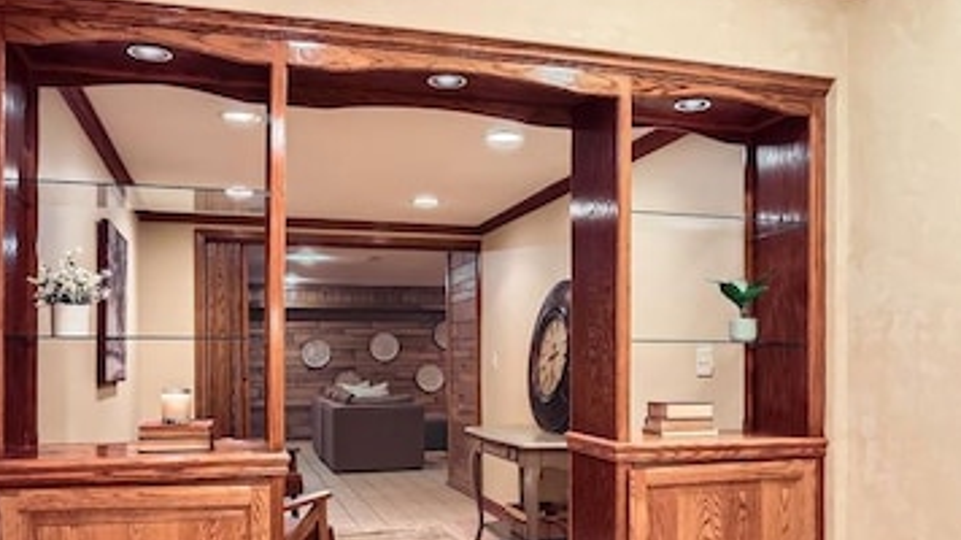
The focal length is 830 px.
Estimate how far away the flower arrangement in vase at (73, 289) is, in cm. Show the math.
Edges: (69, 252), (69, 337)
Physical span ≈ 25.6 cm
Span in the image = 337 - 252 = 85 px
Distance from the camera = focal length × physical span / span in the image = 830 × 25.6 / 85 = 250.0 cm
